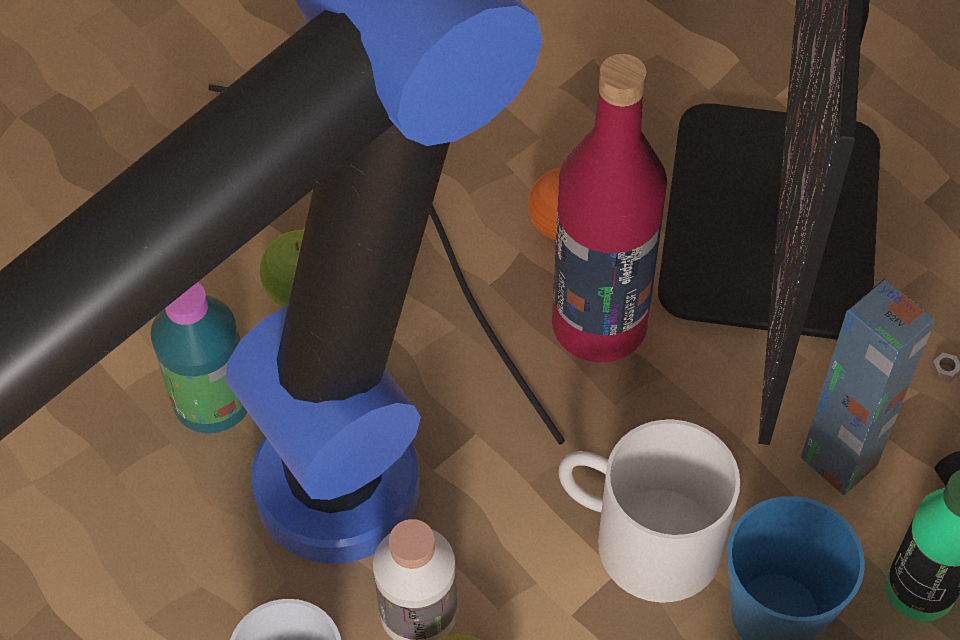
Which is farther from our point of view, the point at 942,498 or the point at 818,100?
the point at 942,498

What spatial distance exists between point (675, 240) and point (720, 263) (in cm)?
4.2

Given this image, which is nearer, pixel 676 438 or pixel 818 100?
pixel 818 100

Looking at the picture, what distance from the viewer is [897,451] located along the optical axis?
1.301 m

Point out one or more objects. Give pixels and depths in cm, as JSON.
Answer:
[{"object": "cup", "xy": [791, 569], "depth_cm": 123.3}]

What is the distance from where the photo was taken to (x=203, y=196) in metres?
0.897

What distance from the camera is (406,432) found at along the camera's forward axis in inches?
45.92

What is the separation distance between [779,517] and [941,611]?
0.463 ft

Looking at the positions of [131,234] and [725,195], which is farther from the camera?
[725,195]

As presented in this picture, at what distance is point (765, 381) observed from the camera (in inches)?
46.66

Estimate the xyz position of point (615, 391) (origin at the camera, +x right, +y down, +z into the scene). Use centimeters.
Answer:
(10.5, 5.5, 133.1)

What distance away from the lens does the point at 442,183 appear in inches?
56.74

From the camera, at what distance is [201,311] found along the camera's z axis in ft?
3.970

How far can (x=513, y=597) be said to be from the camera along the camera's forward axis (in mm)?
1239

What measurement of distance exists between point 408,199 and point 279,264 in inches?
14.21

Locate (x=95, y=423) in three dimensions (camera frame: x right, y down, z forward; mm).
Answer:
(-296, 80, 1319)

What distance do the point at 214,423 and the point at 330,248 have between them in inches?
12.84

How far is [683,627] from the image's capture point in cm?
122.5
